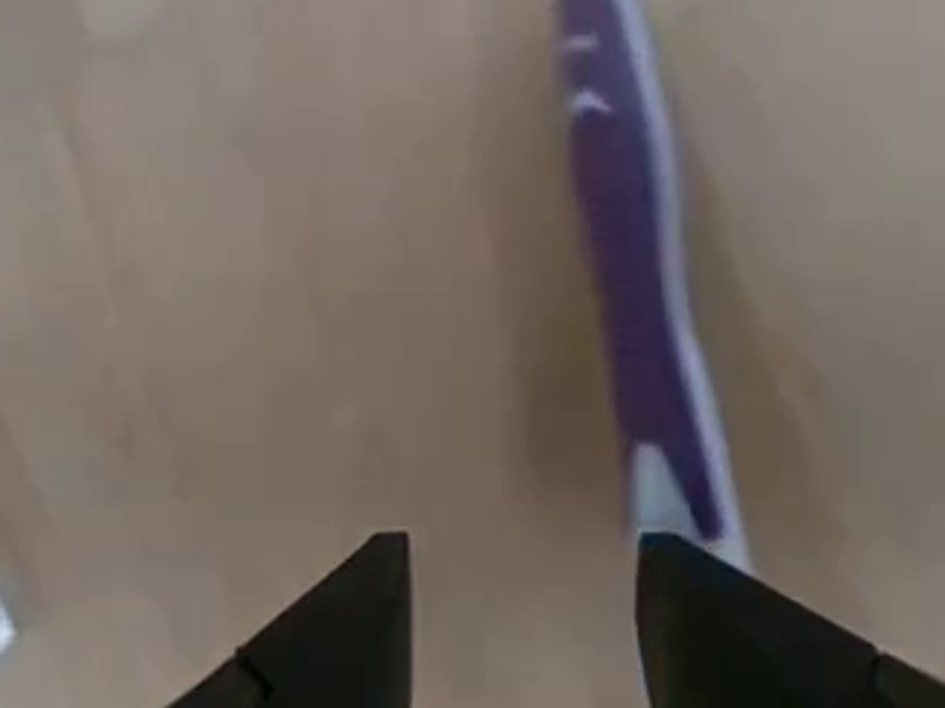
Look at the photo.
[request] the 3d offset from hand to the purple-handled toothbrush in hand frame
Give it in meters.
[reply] 0.011m to the right, 0.029m up, 0.011m forward
